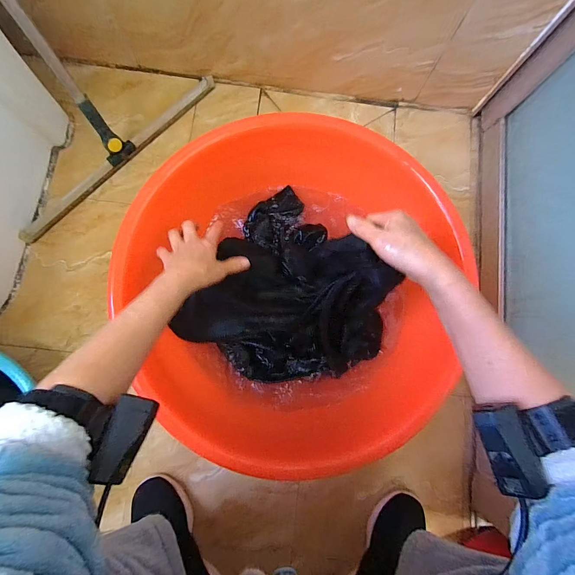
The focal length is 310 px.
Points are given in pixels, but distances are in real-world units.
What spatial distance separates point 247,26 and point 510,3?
42.5cm

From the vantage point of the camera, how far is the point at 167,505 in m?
0.545

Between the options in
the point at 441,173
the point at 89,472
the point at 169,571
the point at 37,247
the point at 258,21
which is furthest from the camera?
the point at 441,173

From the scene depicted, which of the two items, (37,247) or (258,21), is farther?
(37,247)

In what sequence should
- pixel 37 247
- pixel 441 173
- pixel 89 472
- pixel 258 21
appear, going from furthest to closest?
pixel 441 173 > pixel 37 247 > pixel 258 21 > pixel 89 472

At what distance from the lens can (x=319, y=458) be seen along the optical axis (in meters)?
0.433

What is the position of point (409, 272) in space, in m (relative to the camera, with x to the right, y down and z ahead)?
(0.132, -0.016, 0.336)

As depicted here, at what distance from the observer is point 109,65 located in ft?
2.237

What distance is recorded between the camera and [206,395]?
0.495 metres

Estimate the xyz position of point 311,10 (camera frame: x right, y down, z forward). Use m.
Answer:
(0.040, -0.465, 0.524)

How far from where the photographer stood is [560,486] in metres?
0.245

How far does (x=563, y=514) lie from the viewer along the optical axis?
0.227m

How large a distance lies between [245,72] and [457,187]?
0.507 m

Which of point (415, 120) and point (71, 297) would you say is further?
point (415, 120)

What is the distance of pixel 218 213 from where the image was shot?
1.905ft

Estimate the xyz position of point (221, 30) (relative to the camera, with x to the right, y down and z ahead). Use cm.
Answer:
(-12.1, -47.2, 57.5)

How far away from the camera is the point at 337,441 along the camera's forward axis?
1.473ft

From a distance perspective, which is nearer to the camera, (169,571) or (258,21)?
(169,571)

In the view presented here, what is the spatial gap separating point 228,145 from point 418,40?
389mm

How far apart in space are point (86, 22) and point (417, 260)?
752mm

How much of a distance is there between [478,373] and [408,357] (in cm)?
22.6

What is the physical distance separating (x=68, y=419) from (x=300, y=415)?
343mm

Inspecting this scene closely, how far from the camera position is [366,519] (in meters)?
0.564
